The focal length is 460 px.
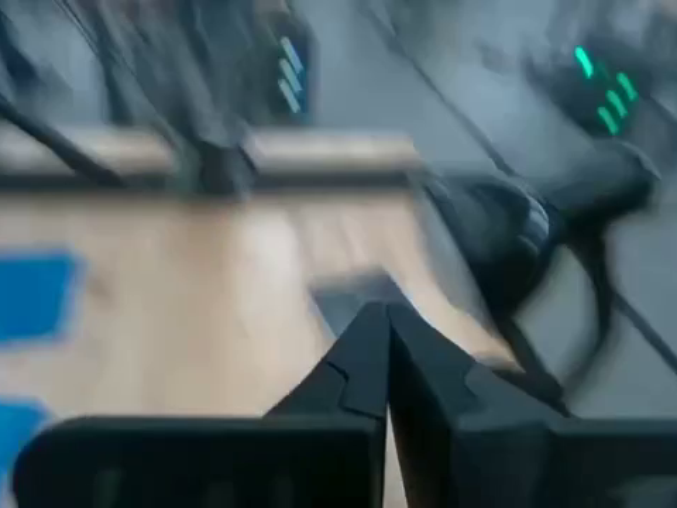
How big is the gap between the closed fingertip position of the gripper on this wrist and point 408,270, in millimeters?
555

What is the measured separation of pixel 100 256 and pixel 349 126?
2.356m

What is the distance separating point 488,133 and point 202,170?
2.664 metres

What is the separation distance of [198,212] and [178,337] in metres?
0.234

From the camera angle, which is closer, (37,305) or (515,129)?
(37,305)

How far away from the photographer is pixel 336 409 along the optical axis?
0.060 m

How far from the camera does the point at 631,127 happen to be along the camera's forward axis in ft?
10.081

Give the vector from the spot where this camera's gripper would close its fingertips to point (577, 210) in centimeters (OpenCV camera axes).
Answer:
(16.7, -5.0, 22.7)

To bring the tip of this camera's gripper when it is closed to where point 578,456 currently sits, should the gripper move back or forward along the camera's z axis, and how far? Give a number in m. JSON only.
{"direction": "back", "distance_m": 0.075}

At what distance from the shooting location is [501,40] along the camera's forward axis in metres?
4.031

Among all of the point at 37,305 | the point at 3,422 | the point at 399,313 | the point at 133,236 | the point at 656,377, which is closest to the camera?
the point at 399,313

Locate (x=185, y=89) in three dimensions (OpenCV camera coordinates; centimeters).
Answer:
(-21.7, -23.3, 64.5)

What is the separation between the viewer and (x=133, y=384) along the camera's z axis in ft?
1.554

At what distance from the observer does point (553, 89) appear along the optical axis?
11.683 feet

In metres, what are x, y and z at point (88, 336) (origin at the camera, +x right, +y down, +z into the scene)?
(-0.279, 0.092, 0.510)

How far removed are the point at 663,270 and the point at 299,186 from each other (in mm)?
2241

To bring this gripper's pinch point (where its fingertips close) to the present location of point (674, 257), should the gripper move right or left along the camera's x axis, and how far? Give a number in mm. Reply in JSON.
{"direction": "right", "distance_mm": 1729}

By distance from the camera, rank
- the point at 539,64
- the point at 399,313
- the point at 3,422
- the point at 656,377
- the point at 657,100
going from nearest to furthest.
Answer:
the point at 399,313
the point at 3,422
the point at 656,377
the point at 657,100
the point at 539,64

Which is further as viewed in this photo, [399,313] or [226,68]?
[226,68]

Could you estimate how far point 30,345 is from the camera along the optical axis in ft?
1.614

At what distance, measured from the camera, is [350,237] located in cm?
69.5

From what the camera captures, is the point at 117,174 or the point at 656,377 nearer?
the point at 117,174

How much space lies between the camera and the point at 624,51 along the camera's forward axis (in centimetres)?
302.6

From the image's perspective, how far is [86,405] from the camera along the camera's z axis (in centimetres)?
45.1

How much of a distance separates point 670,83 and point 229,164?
339.3cm

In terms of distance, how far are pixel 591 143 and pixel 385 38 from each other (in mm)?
2048

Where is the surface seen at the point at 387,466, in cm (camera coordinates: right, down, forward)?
(4.7, 20.5, 43.9)
